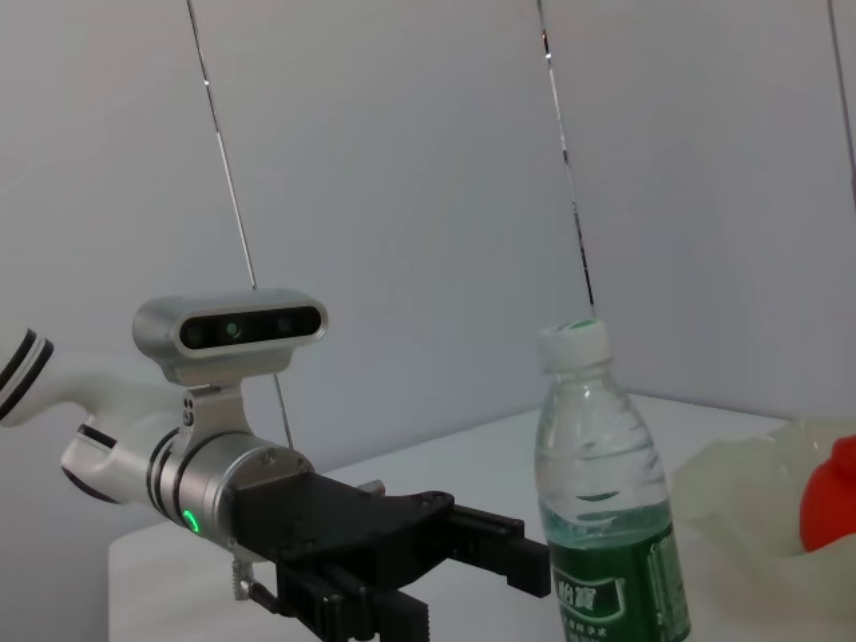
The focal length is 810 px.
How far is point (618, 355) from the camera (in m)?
1.001
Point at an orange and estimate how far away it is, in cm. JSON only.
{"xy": [832, 492], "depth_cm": 45.4}
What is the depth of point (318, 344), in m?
0.914
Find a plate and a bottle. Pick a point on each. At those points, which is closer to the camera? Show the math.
Plate: at (749, 515), depth ≈ 50.7 cm
Bottle: at (609, 515), depth ≈ 36.1 cm
Depths: 36.1 < 50.7
Answer: bottle
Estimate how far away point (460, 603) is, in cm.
52.9
